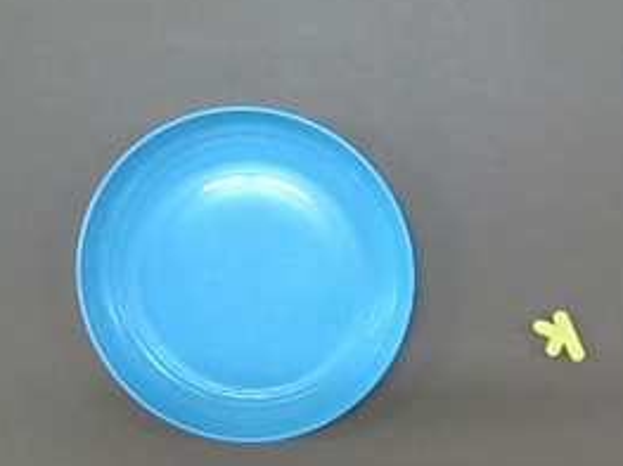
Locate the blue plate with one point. (242, 275)
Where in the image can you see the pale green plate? not visible
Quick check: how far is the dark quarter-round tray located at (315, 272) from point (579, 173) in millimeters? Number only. not in this picture
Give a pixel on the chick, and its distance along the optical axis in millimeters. can't see any chick
